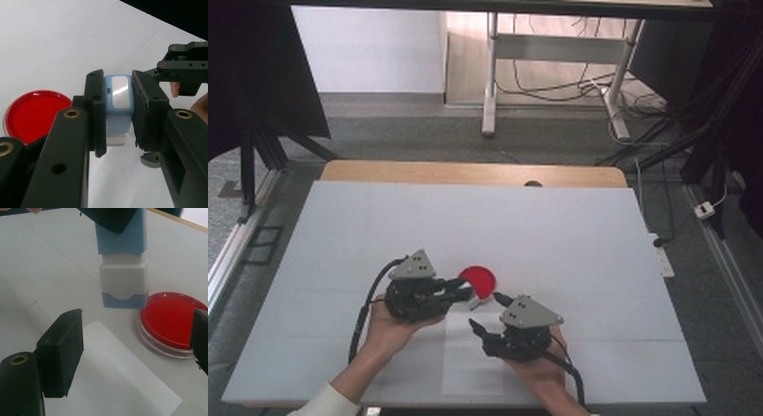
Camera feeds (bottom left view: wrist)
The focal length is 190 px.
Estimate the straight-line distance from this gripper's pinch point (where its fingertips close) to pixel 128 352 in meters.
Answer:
0.062

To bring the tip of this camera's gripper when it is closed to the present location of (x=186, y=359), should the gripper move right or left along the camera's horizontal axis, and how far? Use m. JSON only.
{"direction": "right", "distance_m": 0.055}

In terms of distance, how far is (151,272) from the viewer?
0.262m

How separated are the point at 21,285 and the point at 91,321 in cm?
10.3

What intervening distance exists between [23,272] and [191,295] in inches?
8.53

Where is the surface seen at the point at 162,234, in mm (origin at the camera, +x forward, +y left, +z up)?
(364, -116, 154)

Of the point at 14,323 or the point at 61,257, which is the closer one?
the point at 14,323

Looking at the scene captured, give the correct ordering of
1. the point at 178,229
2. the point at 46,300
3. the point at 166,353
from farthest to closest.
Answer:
the point at 178,229 → the point at 46,300 → the point at 166,353

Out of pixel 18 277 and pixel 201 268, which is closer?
pixel 18 277

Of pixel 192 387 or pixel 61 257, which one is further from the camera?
pixel 61 257

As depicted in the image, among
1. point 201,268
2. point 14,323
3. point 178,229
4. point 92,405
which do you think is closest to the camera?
point 92,405

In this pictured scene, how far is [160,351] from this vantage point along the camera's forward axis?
0.166 meters

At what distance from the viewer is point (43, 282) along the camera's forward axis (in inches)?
9.41

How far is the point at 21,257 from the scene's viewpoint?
27.9 cm

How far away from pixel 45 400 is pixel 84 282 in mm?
146

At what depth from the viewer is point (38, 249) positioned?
0.975ft

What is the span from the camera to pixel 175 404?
5.25 inches

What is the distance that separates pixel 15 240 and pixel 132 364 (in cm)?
27.9

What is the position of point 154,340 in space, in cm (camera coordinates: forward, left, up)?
(16.3, -4.5, -2.5)

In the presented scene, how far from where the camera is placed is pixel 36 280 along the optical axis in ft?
0.790

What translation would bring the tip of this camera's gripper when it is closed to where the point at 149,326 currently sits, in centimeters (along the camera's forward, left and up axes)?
(5.8, -2.3, -0.7)

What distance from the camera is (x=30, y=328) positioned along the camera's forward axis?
184 millimetres

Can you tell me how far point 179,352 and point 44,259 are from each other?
0.725 ft

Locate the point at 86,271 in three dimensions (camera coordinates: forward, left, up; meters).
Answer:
(0.258, 0.023, 0.055)

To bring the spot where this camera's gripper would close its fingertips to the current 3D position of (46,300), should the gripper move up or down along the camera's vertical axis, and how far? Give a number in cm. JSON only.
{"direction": "up", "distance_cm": 1.9}

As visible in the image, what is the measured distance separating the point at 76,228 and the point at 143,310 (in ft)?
0.826

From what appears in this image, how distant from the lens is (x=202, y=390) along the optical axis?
141 mm
